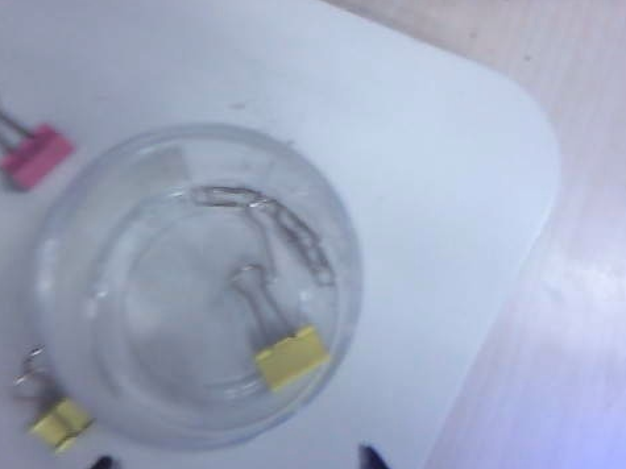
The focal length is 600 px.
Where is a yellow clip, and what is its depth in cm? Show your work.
Pixel: (290, 356)
Edge pixels: (260, 376), (321, 341)
Size in the image = sqrt((321 - 260)**2 + (376 - 341)**2) = 70 px
True size ~ 2.7 cm
Depth = focal length * true size / size in the image = 600 * 2.7 / 70 = 23.1 cm
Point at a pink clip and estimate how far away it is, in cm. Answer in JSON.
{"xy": [32, 154], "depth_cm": 24.1}
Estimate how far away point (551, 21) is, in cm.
34.8
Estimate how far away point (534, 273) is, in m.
0.309
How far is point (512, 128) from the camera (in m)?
0.265
